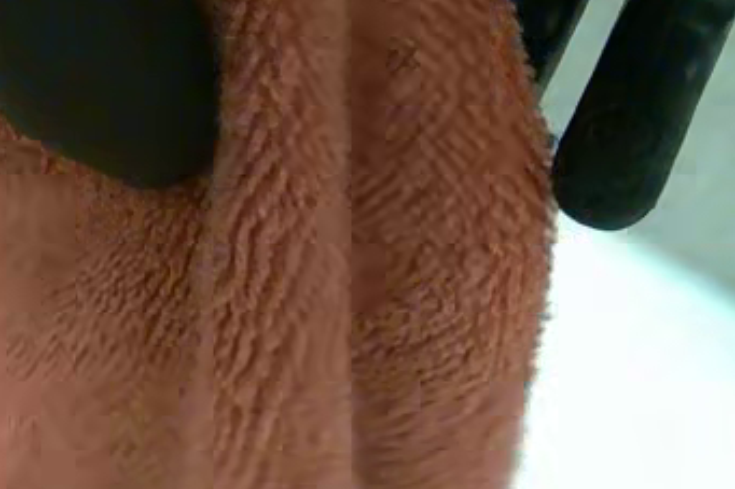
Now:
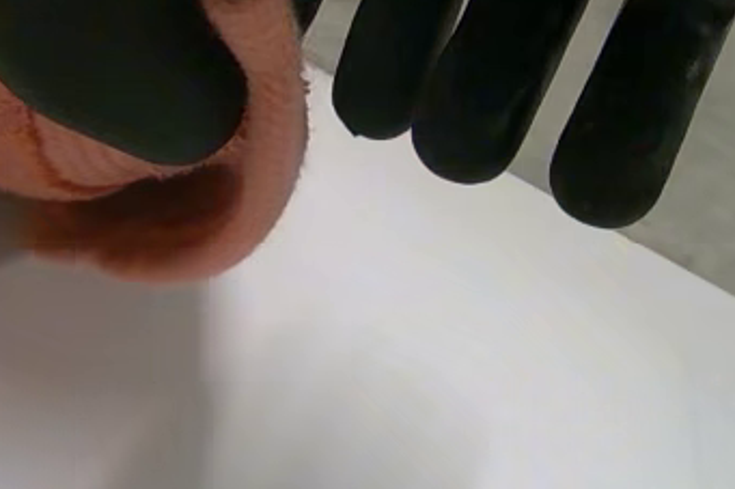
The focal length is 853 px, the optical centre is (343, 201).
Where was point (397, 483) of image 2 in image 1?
out of view
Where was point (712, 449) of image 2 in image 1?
out of view
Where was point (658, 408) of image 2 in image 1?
out of view
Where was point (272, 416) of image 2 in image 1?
out of view
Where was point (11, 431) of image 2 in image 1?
out of view
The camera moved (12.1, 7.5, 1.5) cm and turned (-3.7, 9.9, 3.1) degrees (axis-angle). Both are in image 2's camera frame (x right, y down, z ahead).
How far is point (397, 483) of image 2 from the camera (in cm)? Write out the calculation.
Match in image 1: out of view, so can't triangulate
Depth ~ 29.3 cm
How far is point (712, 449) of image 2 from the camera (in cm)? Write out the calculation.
Match in image 1: out of view, so can't triangulate
Depth ~ 41.8 cm
